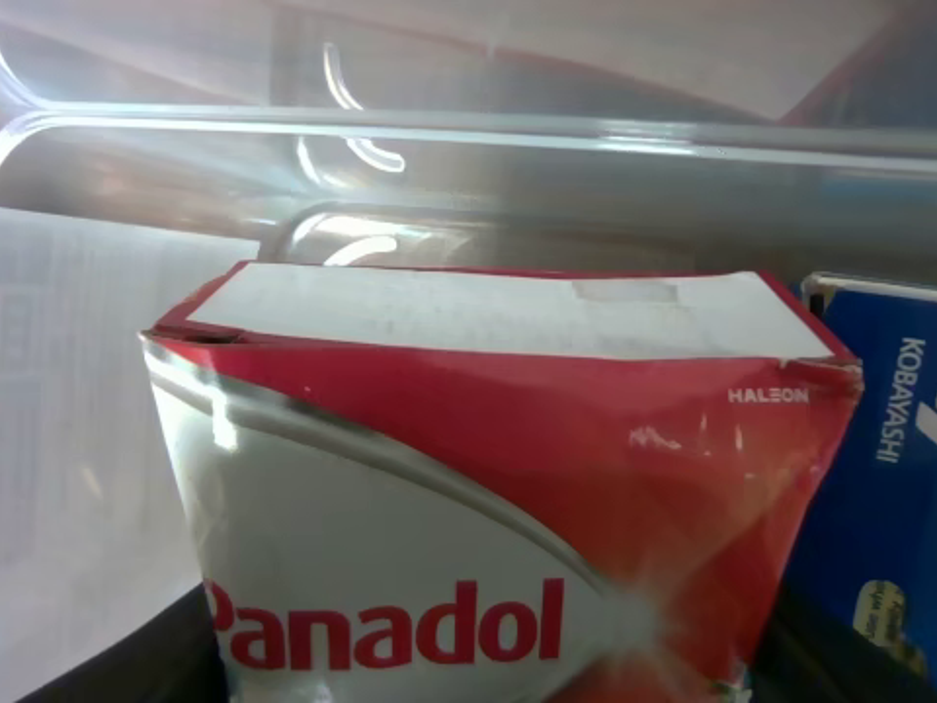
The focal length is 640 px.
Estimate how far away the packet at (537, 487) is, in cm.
6.3
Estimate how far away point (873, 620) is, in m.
0.087
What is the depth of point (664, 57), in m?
0.118
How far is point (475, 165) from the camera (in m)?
0.132
